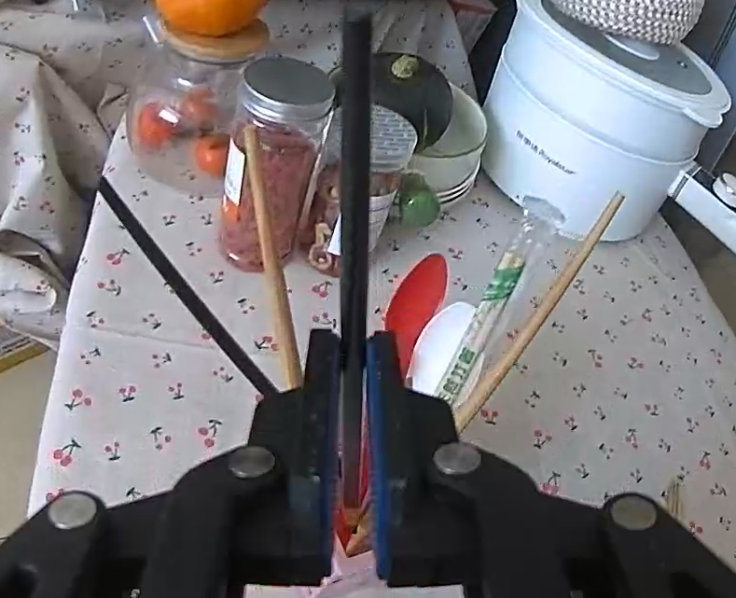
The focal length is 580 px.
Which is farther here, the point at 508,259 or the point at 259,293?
the point at 259,293

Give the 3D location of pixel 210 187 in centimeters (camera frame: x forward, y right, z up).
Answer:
(44.9, -12.9, 8.9)

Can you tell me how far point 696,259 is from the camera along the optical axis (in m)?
1.05

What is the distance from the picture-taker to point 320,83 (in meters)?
0.33

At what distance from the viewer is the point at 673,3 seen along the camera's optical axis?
385mm

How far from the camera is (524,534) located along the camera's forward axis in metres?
0.07

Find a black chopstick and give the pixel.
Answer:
(353, 176)

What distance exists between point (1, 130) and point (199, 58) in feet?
0.71

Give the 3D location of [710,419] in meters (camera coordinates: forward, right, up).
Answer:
(0.425, 0.292, -0.115)

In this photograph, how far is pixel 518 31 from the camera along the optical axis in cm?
47.1

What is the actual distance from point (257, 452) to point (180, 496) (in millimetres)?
14

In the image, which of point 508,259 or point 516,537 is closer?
point 516,537

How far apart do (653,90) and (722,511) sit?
339 millimetres

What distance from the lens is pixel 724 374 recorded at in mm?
465

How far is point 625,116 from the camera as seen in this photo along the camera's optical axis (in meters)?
0.42

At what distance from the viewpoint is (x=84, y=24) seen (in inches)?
16.83

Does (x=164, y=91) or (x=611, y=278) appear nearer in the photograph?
(x=164, y=91)

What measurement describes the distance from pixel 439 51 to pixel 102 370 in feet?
1.91
